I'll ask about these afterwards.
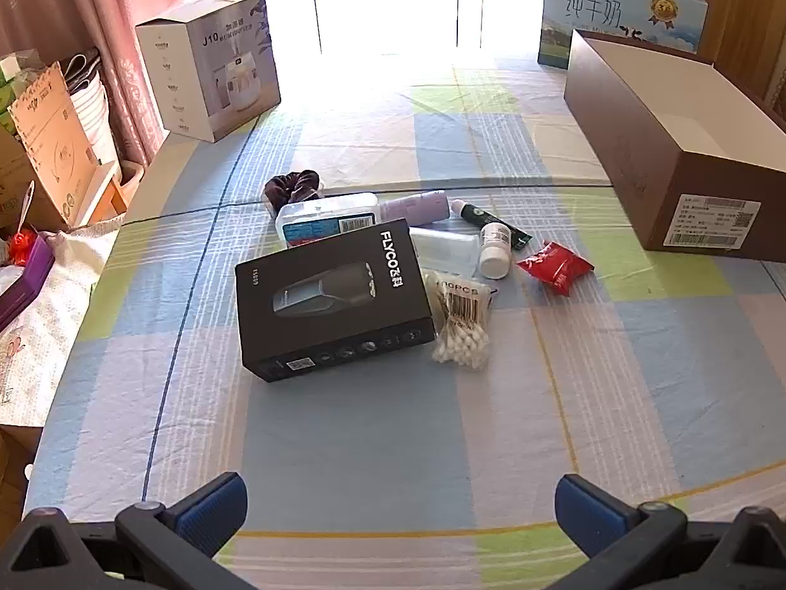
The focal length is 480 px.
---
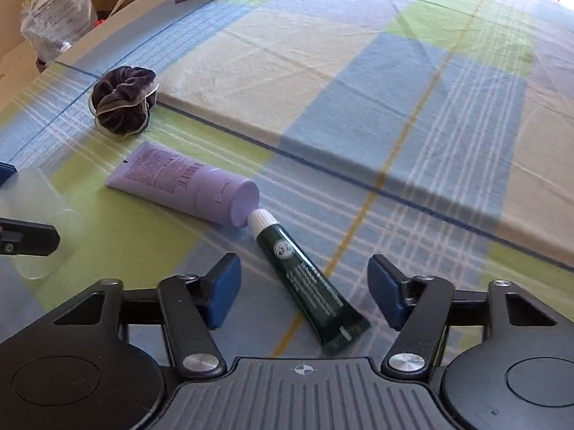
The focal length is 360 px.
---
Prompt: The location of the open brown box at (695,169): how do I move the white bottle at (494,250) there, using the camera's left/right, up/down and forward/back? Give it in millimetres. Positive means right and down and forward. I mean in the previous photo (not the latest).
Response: (178, -74, -51)

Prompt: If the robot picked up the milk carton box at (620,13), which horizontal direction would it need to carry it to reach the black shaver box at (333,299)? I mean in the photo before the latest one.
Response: left

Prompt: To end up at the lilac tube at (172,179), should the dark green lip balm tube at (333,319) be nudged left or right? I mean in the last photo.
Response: left

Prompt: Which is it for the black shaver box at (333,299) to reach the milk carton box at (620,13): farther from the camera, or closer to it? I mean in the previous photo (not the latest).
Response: farther

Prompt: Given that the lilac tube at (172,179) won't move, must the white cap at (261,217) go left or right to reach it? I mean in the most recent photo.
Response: left

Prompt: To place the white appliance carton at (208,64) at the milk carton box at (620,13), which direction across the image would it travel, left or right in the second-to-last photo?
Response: right

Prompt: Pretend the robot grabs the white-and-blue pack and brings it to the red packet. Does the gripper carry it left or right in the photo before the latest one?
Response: right

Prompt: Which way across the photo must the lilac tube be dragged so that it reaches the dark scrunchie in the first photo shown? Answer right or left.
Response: left

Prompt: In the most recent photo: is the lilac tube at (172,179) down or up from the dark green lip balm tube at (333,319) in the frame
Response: up

